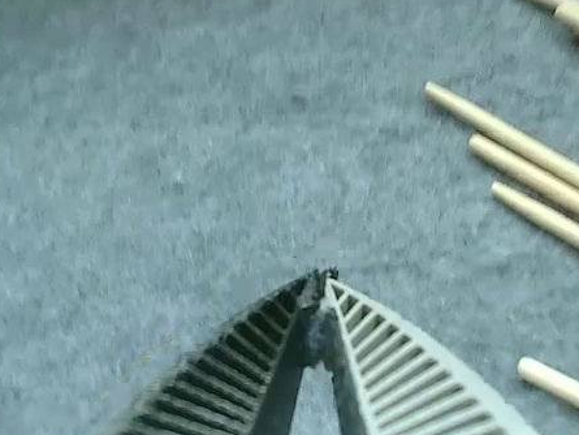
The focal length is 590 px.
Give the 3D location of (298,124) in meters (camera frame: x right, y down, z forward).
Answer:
(0.004, -0.037, 0.234)

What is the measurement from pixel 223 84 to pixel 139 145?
0.150 feet

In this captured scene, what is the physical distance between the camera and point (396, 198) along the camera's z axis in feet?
0.66

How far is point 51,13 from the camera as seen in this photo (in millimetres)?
341

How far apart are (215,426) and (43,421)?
16.1 cm

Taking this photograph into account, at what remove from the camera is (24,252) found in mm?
266

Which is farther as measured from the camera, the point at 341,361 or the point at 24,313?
the point at 24,313

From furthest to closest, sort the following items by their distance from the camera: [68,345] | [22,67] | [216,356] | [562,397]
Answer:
[22,67] → [68,345] → [562,397] → [216,356]

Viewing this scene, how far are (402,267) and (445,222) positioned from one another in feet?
0.07

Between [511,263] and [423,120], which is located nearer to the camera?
[511,263]

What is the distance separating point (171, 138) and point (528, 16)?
15.4 centimetres

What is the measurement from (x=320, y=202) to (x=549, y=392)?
3.85 inches

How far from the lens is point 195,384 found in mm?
98

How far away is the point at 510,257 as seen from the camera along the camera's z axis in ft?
0.58

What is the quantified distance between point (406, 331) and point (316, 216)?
0.11m

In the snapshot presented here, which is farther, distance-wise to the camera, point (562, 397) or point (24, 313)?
point (24, 313)

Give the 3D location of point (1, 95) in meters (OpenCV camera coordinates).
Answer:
(-0.152, -0.065, 0.324)

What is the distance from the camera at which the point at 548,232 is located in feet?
0.58

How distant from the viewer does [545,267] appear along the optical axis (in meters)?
0.17

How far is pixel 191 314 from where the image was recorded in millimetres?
217

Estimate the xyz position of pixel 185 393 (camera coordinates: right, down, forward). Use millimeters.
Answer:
(-16, 28, 96)

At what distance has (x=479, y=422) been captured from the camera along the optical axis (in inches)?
3.33

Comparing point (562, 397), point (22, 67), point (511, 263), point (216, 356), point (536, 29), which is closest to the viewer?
point (216, 356)
